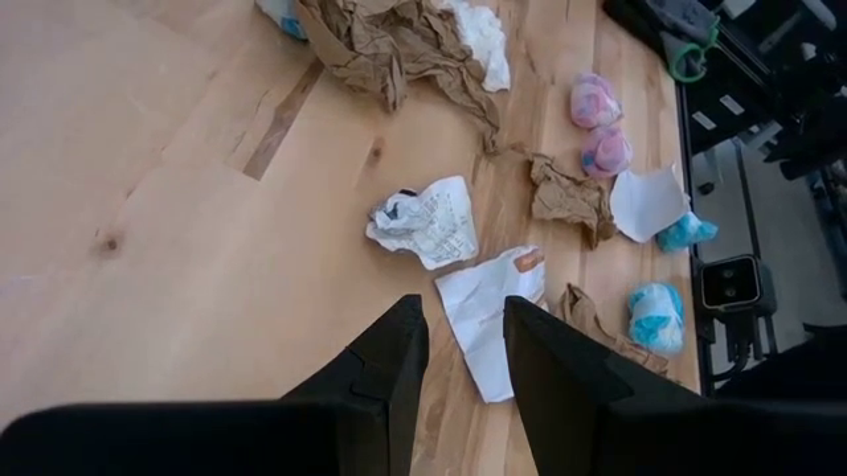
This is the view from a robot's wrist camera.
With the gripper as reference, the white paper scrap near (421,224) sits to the left.
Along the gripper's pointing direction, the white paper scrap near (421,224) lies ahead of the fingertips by 13.6 cm.
